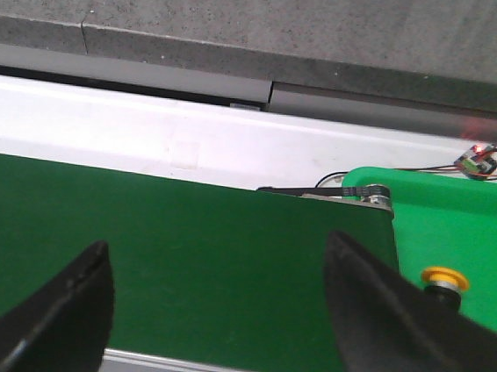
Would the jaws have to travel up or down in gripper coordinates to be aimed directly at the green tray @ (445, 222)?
In the gripper's own frame, the vertical direction toward the green tray @ (445, 222) is down.
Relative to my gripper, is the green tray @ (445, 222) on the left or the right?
To center on the green tray @ (445, 222), the arm must translate right.
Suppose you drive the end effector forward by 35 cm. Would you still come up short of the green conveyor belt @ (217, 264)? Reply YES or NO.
NO.
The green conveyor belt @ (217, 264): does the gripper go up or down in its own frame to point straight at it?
In the gripper frame, the vertical direction toward the green conveyor belt @ (217, 264) is down.
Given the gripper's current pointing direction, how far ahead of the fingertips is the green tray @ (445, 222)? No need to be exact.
The approach-axis offset between the TCP and the green tray @ (445, 222) is 30 cm.
